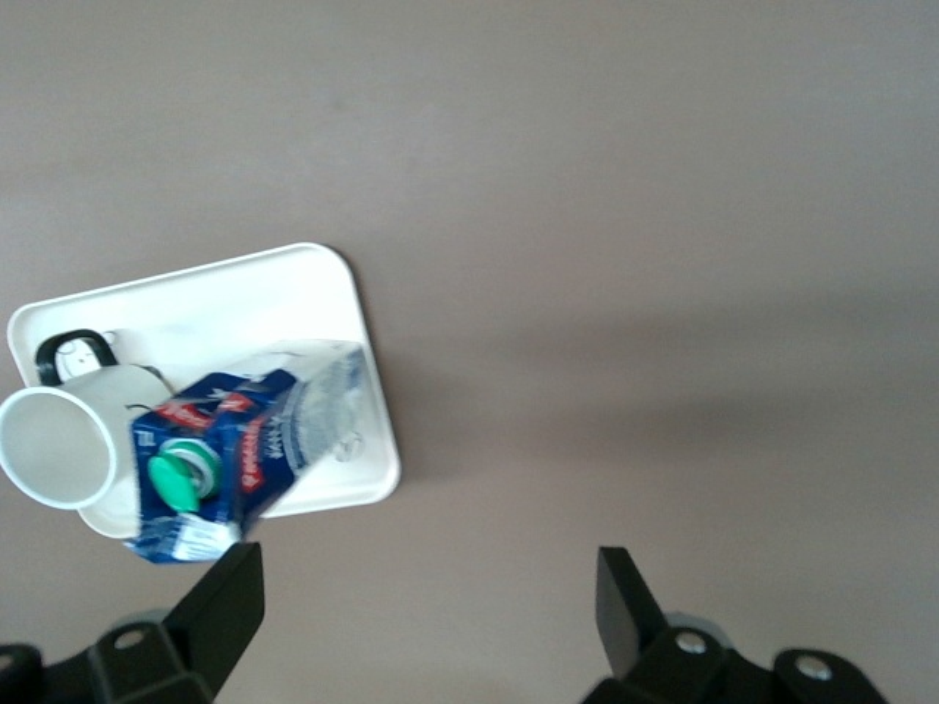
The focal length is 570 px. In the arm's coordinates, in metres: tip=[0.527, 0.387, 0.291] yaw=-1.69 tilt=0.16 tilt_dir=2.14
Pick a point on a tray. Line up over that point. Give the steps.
Tray: at (191, 321)
Going straight down, the gripper lands at: (500, 349)
Gap right in the image ≈ -0.257 m
Gap up in the image ≈ 0.023 m
Image right, in the arm's axes = (cos(yaw), sin(yaw)) = (cos(-1.69), sin(-1.69)) = (-0.119, -0.993)
Image up, in the arm's axes = (-sin(yaw), cos(yaw)) = (0.993, -0.119)
Move = gap right · image right + gap up · image up = -0.257 · (-0.119, -0.993) + 0.023 · (0.993, -0.119) = (0.053, 0.252) m
New position = tip + move = (0.527, 0.387) + (0.053, 0.252) = (0.580, 0.639) m
Length of the move = √(0.053² + 0.252²) = 0.258 m
Already lined up (within 0.02 m)? 0.258 ≥ 0.02, so no
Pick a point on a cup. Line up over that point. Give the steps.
Cup: at (66, 448)
Going straight down, the gripper lands at: (500, 349)
Gap right in the image ≈ -0.346 m
Gap up in the image ≈ -0.073 m
Image right, in the arm's axes = (cos(yaw), sin(yaw)) = (cos(-1.69), sin(-1.69)) = (-0.119, -0.993)
Image up, in the arm's axes = (-sin(yaw), cos(yaw)) = (0.993, -0.119)
Move = gap right · image right + gap up · image up = -0.346 · (-0.119, -0.993) + (-0.073) · (0.993, -0.119) = (-0.031, 0.352) m
New position = tip + move = (0.527, 0.387) + (-0.031, 0.352) = (0.496, 0.739) m
Length of the move = √((-0.031)² + 0.352²) = 0.353 m
Already lined up (within 0.02 m)? 0.353 ≥ 0.02, so no
